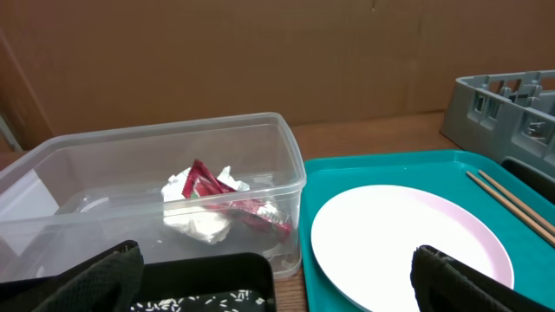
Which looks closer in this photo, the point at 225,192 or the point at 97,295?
the point at 97,295

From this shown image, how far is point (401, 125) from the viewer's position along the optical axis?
592 mm

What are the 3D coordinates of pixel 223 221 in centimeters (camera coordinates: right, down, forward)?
(-4.9, 5.7, 25.0)

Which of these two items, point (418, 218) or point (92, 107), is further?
point (92, 107)

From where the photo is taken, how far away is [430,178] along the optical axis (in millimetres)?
410

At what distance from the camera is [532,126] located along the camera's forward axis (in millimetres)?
365

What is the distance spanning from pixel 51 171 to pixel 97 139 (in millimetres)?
65

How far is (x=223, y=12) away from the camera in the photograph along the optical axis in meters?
0.508

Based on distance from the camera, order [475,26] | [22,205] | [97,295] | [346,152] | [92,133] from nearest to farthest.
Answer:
1. [97,295]
2. [22,205]
3. [92,133]
4. [346,152]
5. [475,26]

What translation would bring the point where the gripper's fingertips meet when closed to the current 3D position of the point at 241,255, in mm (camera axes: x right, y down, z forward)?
(-32, 56, 161)

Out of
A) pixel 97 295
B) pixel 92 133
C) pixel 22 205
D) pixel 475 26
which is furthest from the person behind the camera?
pixel 475 26

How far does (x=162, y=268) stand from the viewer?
25.3cm

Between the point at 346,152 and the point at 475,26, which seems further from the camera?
the point at 475,26

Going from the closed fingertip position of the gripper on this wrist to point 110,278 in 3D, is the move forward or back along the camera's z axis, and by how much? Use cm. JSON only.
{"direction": "back", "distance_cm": 1.8}

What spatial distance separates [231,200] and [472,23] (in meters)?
0.604

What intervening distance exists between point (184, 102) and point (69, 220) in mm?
397

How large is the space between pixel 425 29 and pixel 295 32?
10.11 inches

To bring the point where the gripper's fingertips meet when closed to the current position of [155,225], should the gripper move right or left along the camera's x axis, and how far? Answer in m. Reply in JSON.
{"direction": "left", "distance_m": 0.105}

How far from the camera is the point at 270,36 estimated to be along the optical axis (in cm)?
53.4

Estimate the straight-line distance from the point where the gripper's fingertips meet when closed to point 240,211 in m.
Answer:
0.156

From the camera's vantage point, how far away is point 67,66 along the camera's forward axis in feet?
1.775

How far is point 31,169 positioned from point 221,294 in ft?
0.880

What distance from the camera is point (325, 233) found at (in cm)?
31.0

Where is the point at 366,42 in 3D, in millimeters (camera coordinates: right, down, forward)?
(173, -225, 550)

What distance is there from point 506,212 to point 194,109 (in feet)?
1.806

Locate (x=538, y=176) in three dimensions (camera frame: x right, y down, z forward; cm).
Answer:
(33.0, 2.5, 35.4)

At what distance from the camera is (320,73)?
0.574 meters
